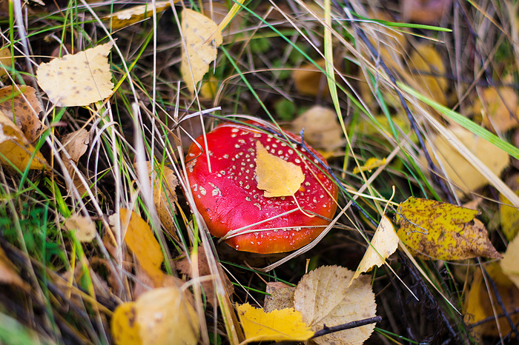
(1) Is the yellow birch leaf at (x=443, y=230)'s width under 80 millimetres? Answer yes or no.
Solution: yes
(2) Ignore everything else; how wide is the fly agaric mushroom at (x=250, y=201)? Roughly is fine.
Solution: Around 91 millimetres, I'd say.
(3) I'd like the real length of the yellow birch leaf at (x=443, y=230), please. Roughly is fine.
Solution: It comes to about 65 millimetres.
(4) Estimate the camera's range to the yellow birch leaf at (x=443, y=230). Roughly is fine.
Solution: Close to 232 millimetres.
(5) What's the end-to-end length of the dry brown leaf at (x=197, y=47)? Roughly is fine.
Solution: It's 49 millimetres long.
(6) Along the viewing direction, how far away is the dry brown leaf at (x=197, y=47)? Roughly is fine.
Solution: About 244 millimetres.
